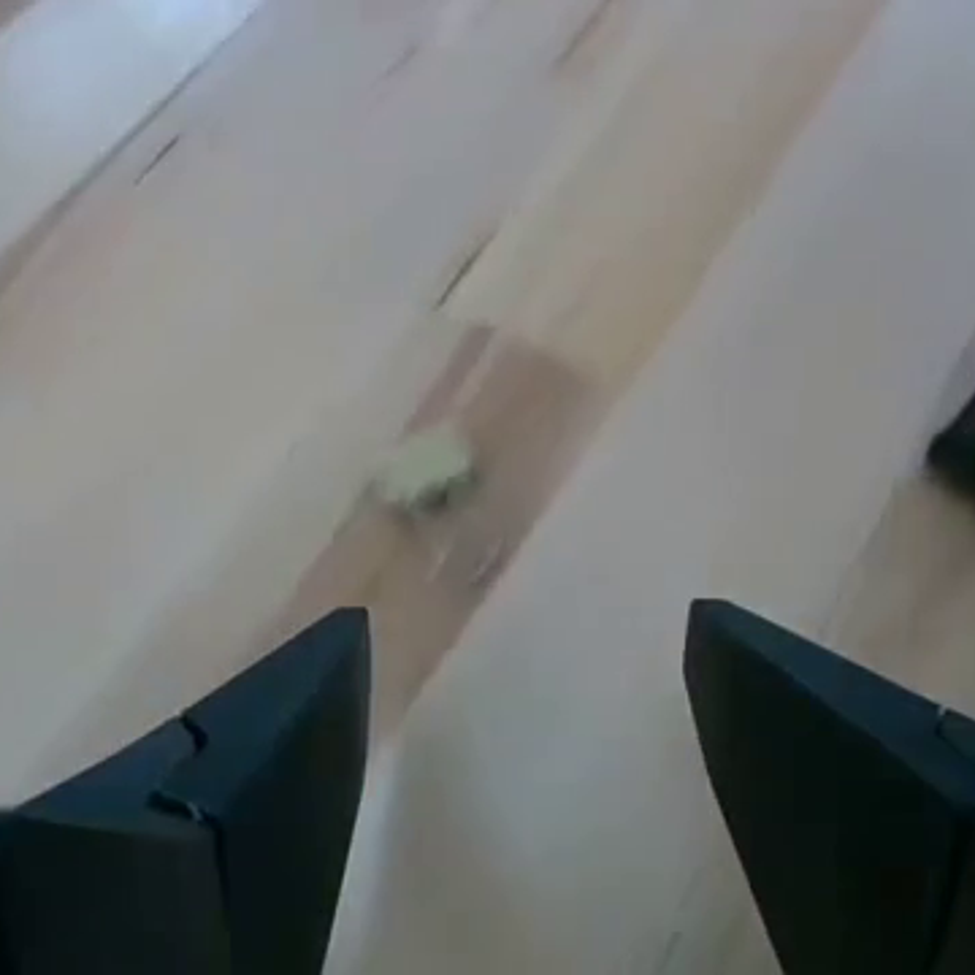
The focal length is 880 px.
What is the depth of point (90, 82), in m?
0.207
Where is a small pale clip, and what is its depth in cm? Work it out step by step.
Position in the image: (426, 475)
Edges: (374, 498), (471, 449)
Apparent size = √((471 - 374)² + (498 - 449)²) = 109 px
Actual size ≈ 1.8 cm
Distance from the camera = focal length · actual size / apparent size = 880 · 1.8 / 109 = 14.5 cm
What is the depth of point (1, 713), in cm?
13.6
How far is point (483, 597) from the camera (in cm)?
13.3
